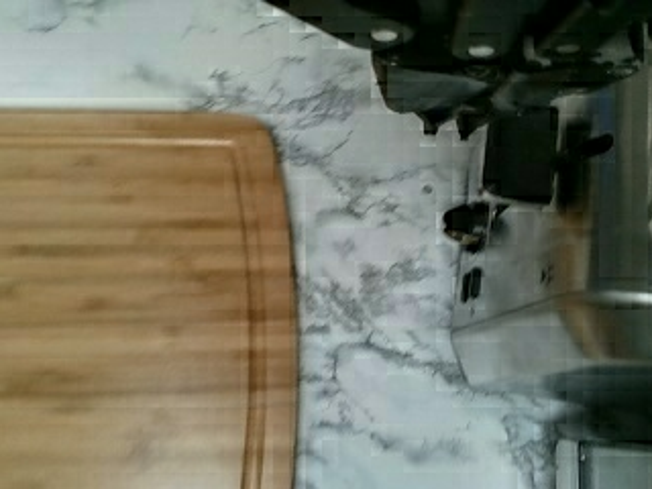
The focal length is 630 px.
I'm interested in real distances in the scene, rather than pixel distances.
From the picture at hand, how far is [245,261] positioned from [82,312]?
0.294 feet

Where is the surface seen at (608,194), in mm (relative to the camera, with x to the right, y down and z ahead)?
(98, -17, 216)

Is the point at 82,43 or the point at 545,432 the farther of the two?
the point at 82,43

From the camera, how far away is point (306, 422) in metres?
0.350

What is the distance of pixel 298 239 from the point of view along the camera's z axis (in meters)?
0.377

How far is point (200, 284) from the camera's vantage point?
347mm

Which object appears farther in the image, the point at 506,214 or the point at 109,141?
the point at 109,141

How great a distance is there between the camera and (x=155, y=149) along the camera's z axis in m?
0.364

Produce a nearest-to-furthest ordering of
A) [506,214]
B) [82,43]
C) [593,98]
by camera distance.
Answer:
[593,98] → [506,214] → [82,43]

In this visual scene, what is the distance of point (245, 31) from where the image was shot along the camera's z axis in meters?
0.409

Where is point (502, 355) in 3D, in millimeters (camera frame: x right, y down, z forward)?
(79, 50, 281)

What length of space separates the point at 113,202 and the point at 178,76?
0.096m

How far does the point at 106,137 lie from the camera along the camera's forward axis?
364 millimetres

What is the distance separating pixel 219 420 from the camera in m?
0.330

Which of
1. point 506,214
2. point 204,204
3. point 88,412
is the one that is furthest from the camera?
point 204,204

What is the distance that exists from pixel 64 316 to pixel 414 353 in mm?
194

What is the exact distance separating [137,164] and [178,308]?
8.7cm

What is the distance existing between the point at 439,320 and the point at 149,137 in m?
0.200

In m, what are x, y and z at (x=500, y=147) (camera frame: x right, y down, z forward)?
(0.064, -0.035, 0.229)

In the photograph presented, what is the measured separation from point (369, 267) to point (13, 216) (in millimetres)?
201

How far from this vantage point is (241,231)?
357 millimetres

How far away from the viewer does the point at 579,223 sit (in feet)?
0.733

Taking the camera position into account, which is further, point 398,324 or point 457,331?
point 398,324
